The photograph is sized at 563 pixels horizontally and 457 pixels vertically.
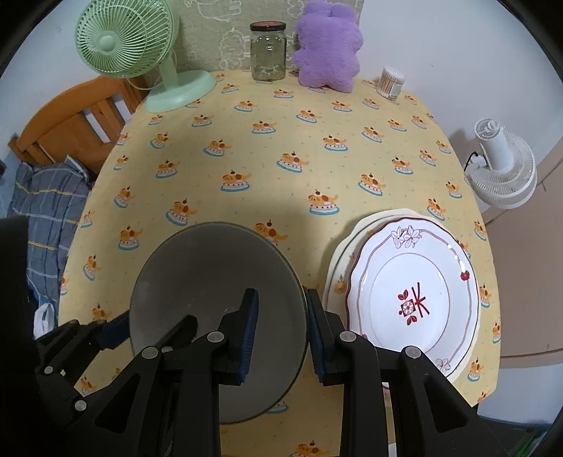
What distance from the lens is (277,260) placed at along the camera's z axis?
122mm

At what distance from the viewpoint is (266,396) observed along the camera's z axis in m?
0.099

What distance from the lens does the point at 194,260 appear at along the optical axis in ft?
0.490

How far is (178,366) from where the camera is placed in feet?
0.218

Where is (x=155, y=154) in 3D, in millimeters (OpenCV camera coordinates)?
(-204, -142, 294)

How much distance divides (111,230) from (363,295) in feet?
1.081

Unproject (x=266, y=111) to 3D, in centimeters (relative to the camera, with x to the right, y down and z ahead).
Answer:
(-2.3, -22.6, 33.2)

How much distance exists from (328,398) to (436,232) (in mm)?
213

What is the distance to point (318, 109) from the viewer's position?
0.338 meters

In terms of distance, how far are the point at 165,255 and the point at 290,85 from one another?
420 mm

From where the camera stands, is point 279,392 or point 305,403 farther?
point 305,403

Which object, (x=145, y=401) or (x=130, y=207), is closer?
(x=145, y=401)

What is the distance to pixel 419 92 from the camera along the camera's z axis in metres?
0.408

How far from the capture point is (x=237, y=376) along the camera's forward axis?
6.6cm

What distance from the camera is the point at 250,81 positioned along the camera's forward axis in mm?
378

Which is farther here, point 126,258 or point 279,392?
point 126,258

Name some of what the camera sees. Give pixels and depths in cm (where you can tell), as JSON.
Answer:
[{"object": "cream plate", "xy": [355, 228]}, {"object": "white fan", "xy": [503, 168]}, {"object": "cotton-swab tub", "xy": [391, 81], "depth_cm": 33.8}, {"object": "purple plush toy", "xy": [327, 49]}, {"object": "wooden chair", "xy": [77, 122]}, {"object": "green fan", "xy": [140, 52]}]

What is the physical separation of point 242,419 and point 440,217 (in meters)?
0.344
